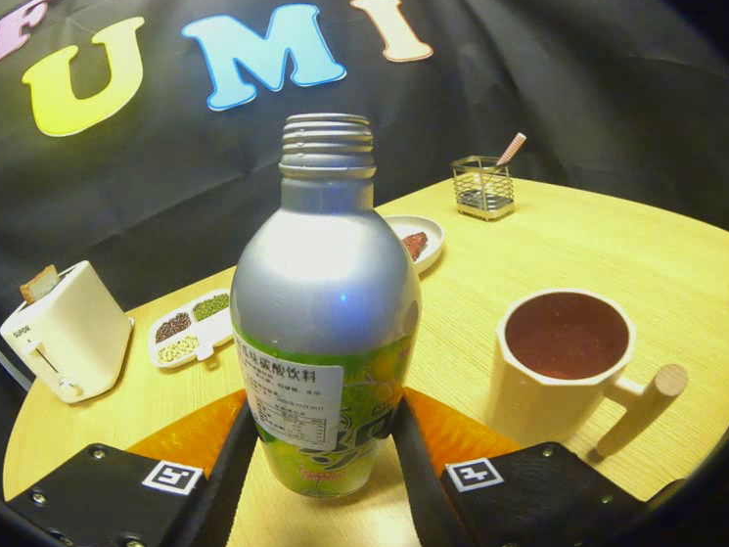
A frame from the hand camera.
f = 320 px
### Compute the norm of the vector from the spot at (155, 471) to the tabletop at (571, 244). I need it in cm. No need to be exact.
49 cm.

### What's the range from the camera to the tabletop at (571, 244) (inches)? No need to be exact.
15 in.

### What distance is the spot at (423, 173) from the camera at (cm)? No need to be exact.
81 cm.

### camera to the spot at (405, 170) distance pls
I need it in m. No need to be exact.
0.78 m.

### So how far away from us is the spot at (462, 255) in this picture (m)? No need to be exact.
0.42 m.

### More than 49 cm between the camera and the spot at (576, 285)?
No.

